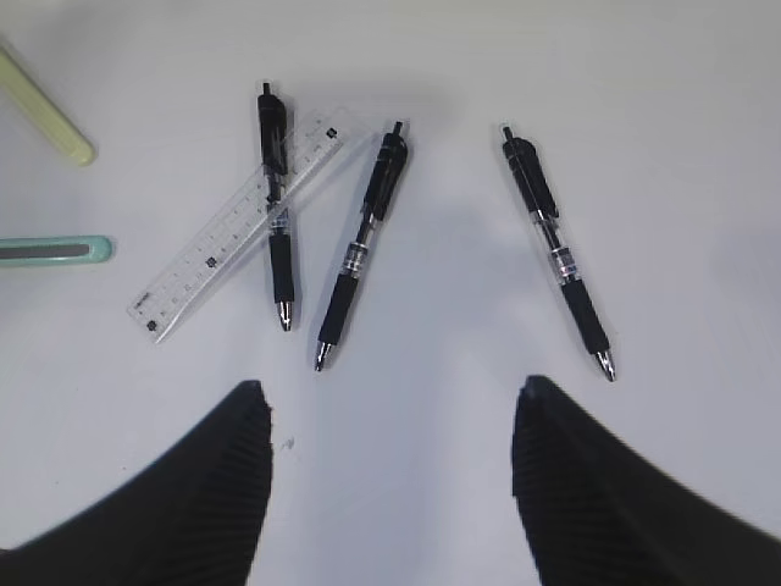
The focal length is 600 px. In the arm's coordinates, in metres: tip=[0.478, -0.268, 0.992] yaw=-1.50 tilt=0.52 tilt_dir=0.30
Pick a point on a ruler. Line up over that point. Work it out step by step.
Ruler: at (239, 225)
Going straight down, the gripper lands at: (428, 344)
Error right in the picture ≈ -0.106 m
Error up in the picture ≈ 0.068 m
Picture right, in the arm's axes = (cos(yaw), sin(yaw)) = (cos(-1.50), sin(-1.50)) = (0.071, -0.997)
Picture up, in the arm's axes = (-sin(yaw), cos(yaw)) = (0.997, 0.071)
Move = error right * picture right + error up * picture up = -0.106 * (0.071, -0.997) + 0.068 * (0.997, 0.071) = (0.060, 0.111) m
Goal = tip + move = (0.478, -0.268) + (0.060, 0.111) = (0.538, -0.157) m
Length of the move = sqrt(0.060^2 + 0.111^2) = 0.126 m
Already lined up (within 0.02 m)? 0.126 >= 0.02, so no
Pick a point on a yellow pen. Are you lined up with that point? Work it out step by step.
Yellow pen: at (64, 134)
Going straight down, the gripper lands at: (428, 344)
Error right in the picture ≈ -0.219 m
Error up in the picture ≈ 0.126 m
Picture right, in the arm's axes = (cos(yaw), sin(yaw)) = (cos(-1.50), sin(-1.50)) = (0.071, -0.997)
Picture up, in the arm's axes = (-sin(yaw), cos(yaw)) = (0.997, 0.071)
Move = error right * picture right + error up * picture up = -0.219 * (0.071, -0.997) + 0.126 * (0.997, 0.071) = (0.110, 0.227) m
Goal = tip + move = (0.478, -0.268) + (0.110, 0.227) = (0.588, -0.041) m
Length of the move = sqrt(0.110^2 + 0.227^2) = 0.252 m
Lined up (within 0.02 m)? 0.252 >= 0.02, so no
